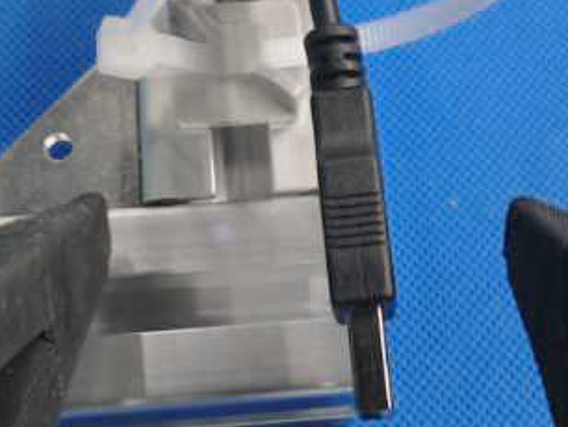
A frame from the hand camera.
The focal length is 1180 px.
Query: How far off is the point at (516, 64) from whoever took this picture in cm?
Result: 21
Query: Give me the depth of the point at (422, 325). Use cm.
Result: 19
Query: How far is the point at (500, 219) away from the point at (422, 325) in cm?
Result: 2
